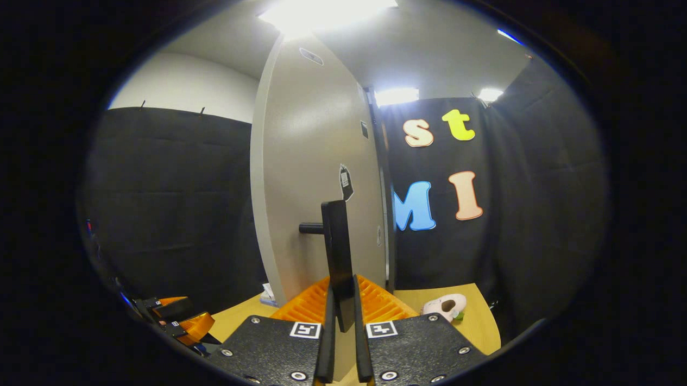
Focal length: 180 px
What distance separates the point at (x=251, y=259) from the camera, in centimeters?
99.7cm

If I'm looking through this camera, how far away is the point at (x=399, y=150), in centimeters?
93.6cm

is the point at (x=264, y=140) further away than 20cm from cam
No

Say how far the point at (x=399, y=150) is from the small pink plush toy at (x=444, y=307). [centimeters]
90.3cm

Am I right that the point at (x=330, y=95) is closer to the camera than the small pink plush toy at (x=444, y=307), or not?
Yes

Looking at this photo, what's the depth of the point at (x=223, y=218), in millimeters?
888mm

